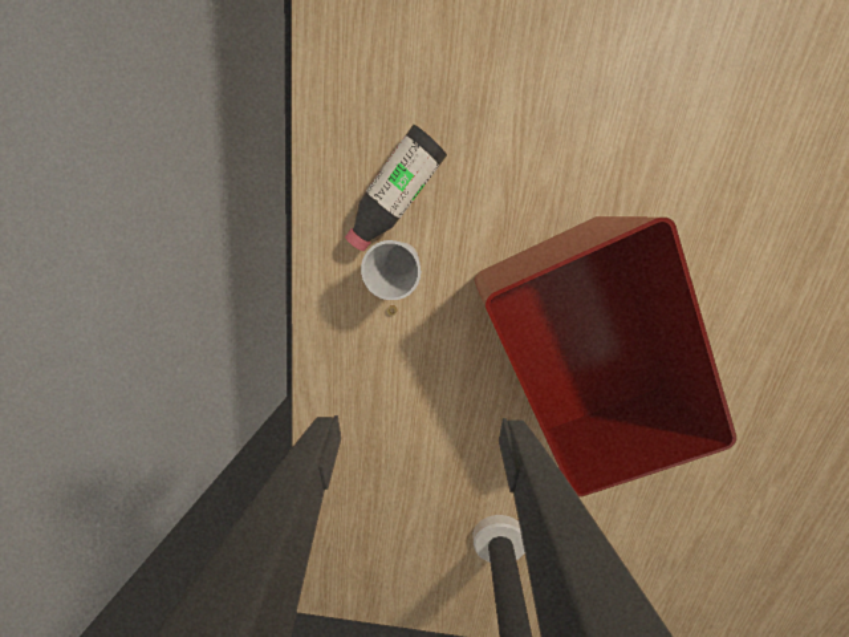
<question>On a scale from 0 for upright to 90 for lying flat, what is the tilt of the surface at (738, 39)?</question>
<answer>approximately 90 degrees</answer>
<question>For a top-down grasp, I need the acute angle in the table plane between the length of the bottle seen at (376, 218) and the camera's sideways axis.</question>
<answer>approximately 51 degrees</answer>
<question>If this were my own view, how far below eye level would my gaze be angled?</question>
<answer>approximately 73 degrees</answer>
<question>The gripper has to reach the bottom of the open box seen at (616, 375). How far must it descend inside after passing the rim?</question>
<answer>approximately 129 millimeters</answer>
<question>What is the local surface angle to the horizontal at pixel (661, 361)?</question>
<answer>approximately 90 degrees</answer>
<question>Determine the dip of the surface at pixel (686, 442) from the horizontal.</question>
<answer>approximately 90 degrees</answer>
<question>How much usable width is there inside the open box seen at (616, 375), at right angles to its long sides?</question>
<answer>approximately 178 millimeters</answer>
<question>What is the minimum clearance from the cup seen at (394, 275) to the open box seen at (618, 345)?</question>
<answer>approximately 70 millimeters</answer>
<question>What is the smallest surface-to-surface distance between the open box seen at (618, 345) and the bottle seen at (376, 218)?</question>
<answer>approximately 124 millimeters</answer>
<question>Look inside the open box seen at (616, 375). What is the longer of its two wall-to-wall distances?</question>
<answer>approximately 264 millimeters</answer>
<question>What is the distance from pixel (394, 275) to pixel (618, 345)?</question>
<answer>approximately 328 millimeters</answer>
